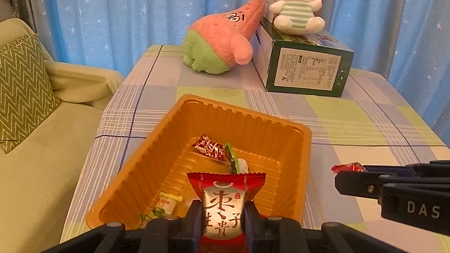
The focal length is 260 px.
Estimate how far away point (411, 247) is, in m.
0.306
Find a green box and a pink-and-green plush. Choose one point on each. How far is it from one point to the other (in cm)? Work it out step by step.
Green box: at (299, 64), depth ≈ 55.9 cm
Pink-and-green plush: at (216, 43), depth ≈ 57.5 cm
Gap across the image ≈ 19.2 cm
Depth gap = 57.5 - 55.9 = 1.6 cm
Total distance = √(gap across the image² + depth gap²) = √(19.2² + 1.6²) = 19.3 cm
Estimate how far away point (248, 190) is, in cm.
15.5
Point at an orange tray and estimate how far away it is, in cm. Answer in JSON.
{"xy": [273, 146], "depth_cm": 41.9}
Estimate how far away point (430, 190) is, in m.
0.097
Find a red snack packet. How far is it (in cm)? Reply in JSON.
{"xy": [224, 193], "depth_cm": 15.2}
